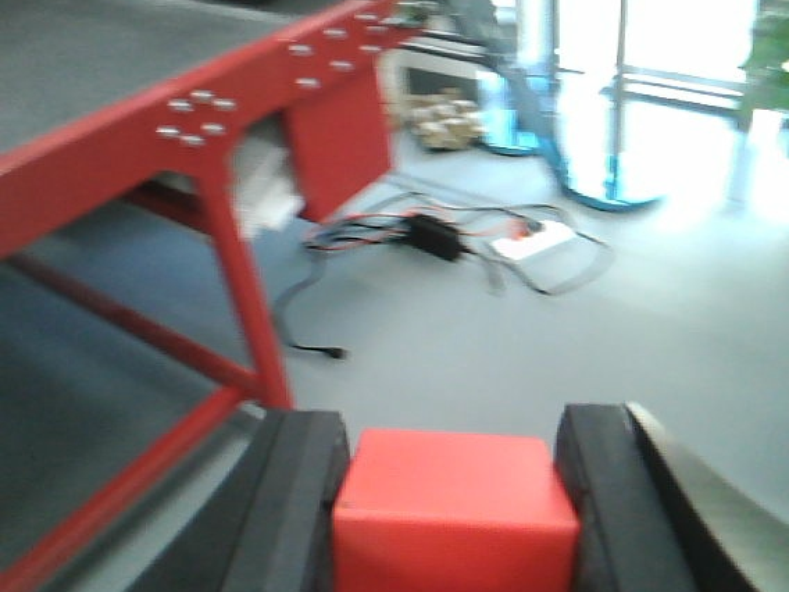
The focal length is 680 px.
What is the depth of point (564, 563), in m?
0.09
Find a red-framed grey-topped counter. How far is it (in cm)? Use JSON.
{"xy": [167, 109], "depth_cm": 89.6}
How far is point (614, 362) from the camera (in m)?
1.50
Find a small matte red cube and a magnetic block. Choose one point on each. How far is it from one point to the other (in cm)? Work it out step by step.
Small matte red cube: at (454, 546), depth: about 9.0 cm
Magnetic block: at (454, 519), depth: about 9.0 cm
Difference in the image plane: about 0.4 cm
Depth difference = 9.0 - 9.0 = 0.0 cm
Straight-line distance = sqrt(difference in the image plane^2 + depth difference^2) = sqrt(0.4^2 + 0.0^2) = 0.4 cm
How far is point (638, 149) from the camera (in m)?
2.21
